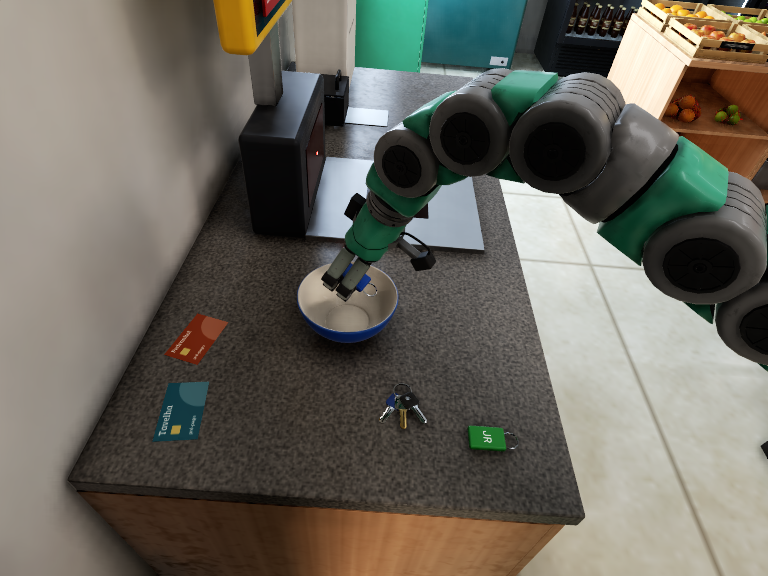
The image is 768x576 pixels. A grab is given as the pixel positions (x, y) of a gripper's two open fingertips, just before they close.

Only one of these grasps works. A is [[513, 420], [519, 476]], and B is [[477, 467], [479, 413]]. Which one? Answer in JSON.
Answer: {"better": "B", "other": "misses"}

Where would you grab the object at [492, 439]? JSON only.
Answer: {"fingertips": [[485, 422], [488, 459]]}

